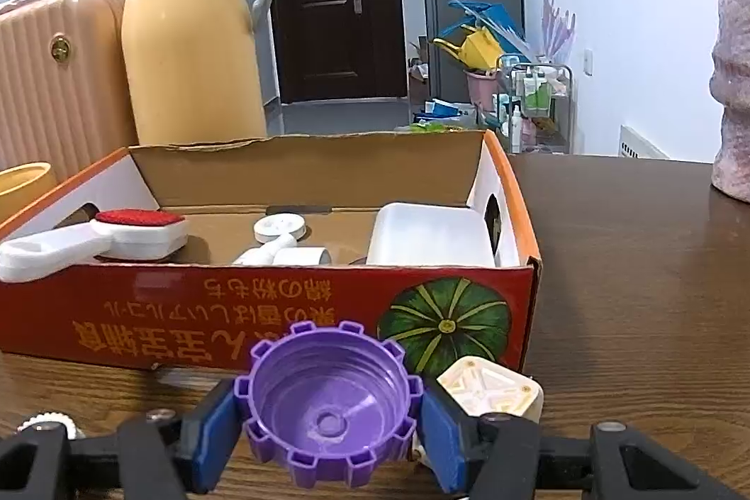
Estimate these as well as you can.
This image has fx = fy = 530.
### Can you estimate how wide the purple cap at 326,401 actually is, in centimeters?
Somewhere near 4.6cm.

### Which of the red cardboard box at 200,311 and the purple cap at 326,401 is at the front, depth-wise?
The closer one is the purple cap.

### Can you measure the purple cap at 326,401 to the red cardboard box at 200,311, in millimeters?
roughly 117mm

